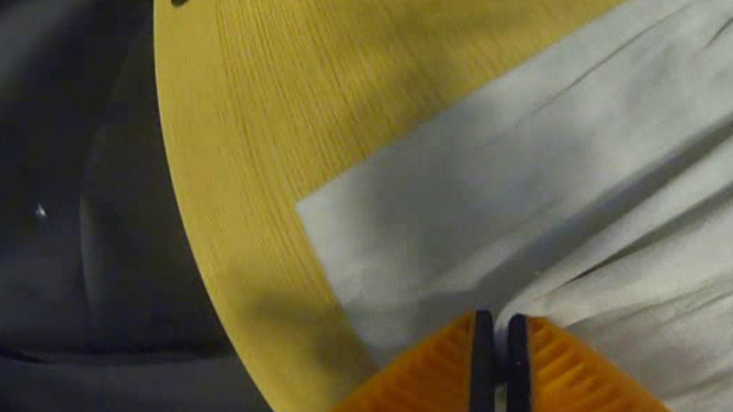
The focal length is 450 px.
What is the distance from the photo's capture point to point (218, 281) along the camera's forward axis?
0.822 ft

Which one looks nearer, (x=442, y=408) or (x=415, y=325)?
(x=442, y=408)

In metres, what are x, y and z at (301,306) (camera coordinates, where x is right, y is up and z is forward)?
(-0.034, -0.057, 0.218)

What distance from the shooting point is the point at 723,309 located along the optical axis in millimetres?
114

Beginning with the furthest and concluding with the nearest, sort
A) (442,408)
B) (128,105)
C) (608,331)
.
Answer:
(128,105)
(608,331)
(442,408)

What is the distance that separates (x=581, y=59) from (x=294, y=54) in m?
0.16

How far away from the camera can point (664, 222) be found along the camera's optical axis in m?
0.13

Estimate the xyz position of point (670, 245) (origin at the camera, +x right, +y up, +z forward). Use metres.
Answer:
(0.097, -0.019, 0.122)

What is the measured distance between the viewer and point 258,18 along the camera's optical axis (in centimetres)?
25.9

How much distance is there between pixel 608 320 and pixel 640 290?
0.02m

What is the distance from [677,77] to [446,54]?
4.08 inches

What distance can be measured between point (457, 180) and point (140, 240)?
418mm

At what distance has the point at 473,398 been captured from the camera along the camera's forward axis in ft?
0.31

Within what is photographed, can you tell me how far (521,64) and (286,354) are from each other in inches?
7.79

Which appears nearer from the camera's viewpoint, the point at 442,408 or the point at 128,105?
the point at 442,408

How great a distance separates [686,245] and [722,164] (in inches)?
1.42

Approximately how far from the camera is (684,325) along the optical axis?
120mm

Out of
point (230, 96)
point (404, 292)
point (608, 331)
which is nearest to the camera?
point (608, 331)

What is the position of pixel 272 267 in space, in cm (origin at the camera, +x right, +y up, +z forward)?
(-5.0, -3.7, 22.9)

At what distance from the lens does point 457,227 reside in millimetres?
176

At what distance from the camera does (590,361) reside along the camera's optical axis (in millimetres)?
103

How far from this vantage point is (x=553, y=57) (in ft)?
0.53

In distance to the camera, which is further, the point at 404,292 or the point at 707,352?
the point at 404,292
